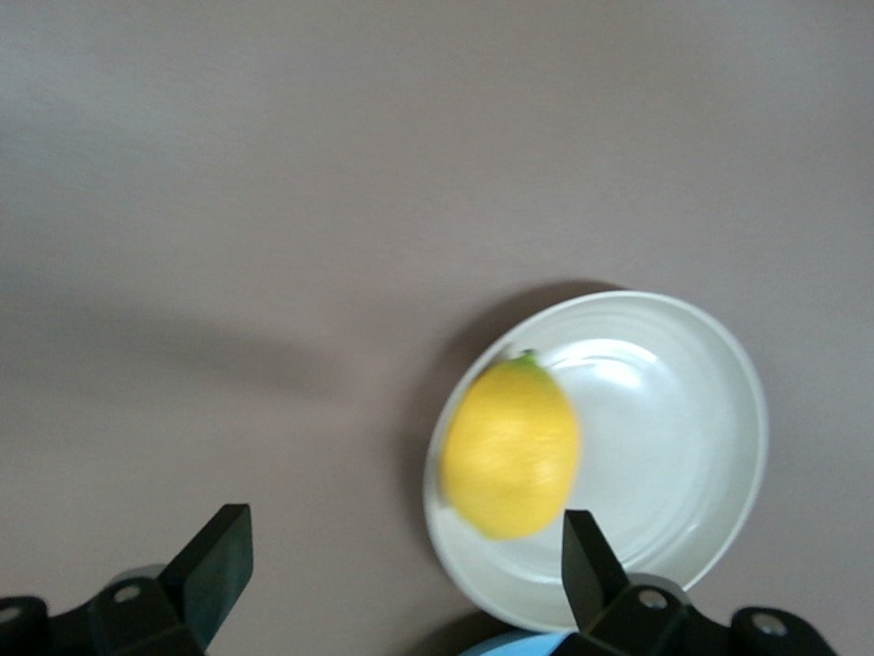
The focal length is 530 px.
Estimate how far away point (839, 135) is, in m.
0.28
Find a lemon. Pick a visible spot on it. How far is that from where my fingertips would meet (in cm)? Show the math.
Where the fingertips would meet: pixel (408, 534), depth ≈ 16.4 cm
Lemon: pixel (508, 451), depth ≈ 23.1 cm
Ahead = object depth − fingertip depth = 23.1 − 16.4 = 6.7 cm
Right of the fingertips ≈ 4.0 cm
Down from the fingertips ≈ -1.1 cm
Total distance = √(ahead² + right² + down²) = √(6.7² + 4.0² + (-1.1)²) = 7.9 cm
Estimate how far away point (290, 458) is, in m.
0.26
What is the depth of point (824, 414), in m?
0.32
